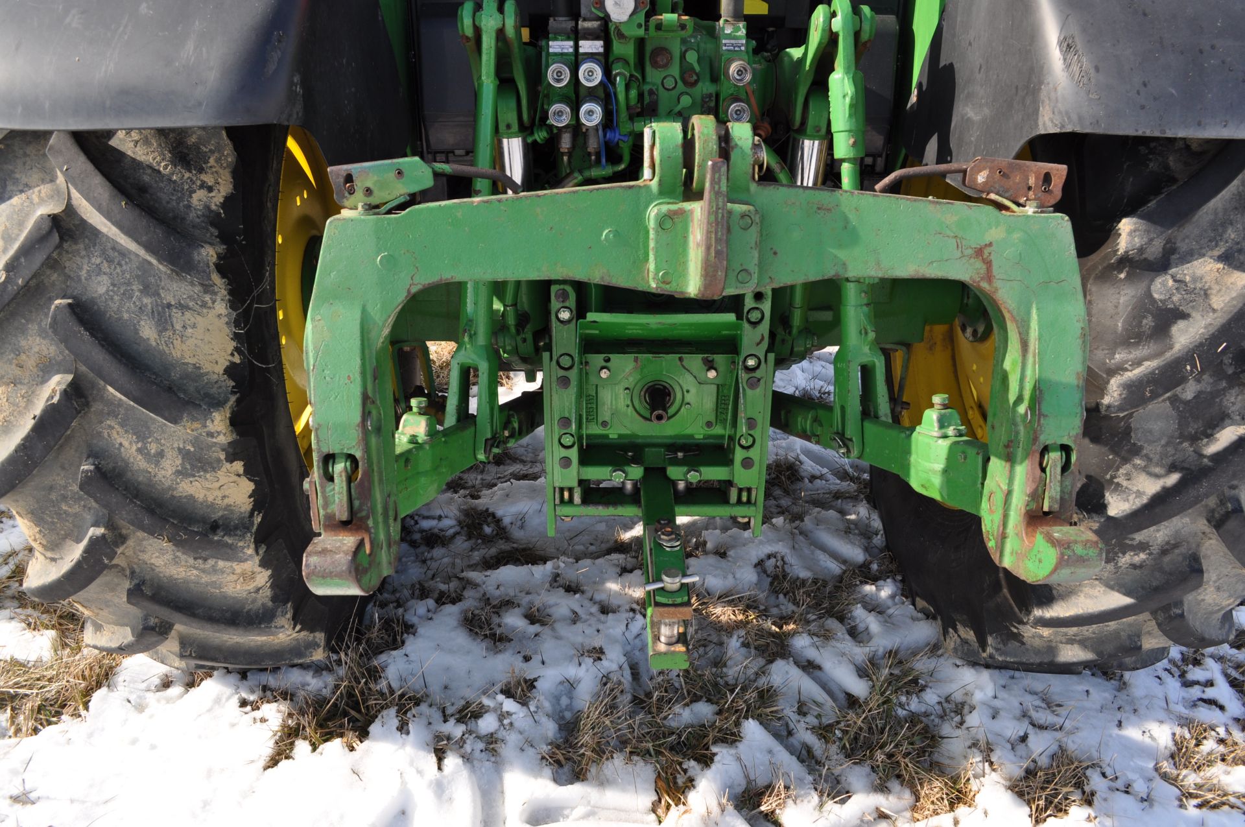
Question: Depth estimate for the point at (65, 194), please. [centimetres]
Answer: Estimated at 140.0 cm.

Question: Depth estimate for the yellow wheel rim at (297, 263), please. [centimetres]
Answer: Estimated at 182.4 cm.

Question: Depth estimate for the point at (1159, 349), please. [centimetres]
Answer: Estimated at 145.3 cm.

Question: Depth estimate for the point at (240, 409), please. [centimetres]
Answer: Estimated at 152.8 cm.

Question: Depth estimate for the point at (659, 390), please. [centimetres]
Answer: Estimated at 190.4 cm.

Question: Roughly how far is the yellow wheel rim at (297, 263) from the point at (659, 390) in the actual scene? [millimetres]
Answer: About 698 mm, straight-line.

